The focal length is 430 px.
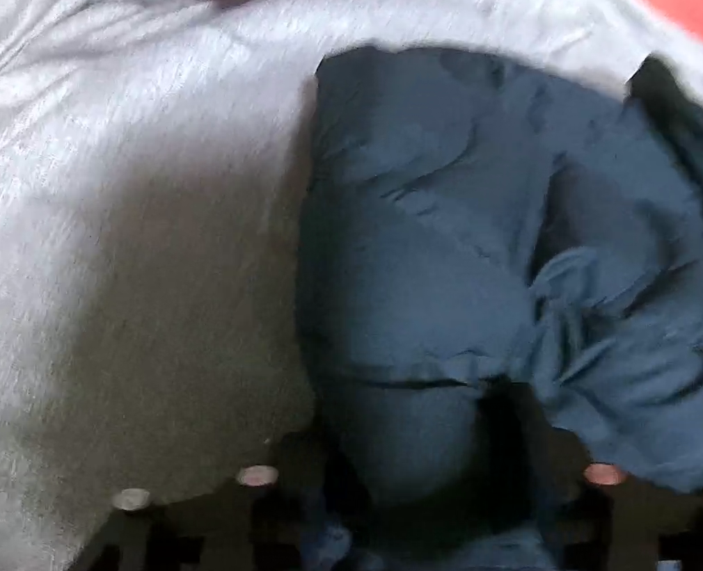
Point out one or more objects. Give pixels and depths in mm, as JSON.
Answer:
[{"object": "grey-sheeted bed", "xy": [75, 199], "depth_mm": 156}]

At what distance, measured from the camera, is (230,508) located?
0.236ft

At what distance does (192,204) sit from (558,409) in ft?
0.502

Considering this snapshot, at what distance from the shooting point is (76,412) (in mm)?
123

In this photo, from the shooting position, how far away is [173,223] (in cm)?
15.9

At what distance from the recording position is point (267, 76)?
0.661 feet

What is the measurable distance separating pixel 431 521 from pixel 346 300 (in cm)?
5.8

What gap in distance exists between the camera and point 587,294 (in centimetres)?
12.9

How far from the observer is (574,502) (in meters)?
0.064

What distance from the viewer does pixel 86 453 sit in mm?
118

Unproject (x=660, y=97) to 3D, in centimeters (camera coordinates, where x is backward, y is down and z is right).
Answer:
(-18.4, -11.3, 17.5)

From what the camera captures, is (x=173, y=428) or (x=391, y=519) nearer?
(x=391, y=519)

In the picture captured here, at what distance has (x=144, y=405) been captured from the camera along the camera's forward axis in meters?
0.129

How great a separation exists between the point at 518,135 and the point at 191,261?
5.48 inches

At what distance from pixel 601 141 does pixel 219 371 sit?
19.7cm

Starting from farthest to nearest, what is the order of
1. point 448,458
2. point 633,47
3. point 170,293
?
point 633,47, point 170,293, point 448,458

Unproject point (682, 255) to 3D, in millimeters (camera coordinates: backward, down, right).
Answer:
(-146, -14, 144)

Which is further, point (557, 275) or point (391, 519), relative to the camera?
point (557, 275)
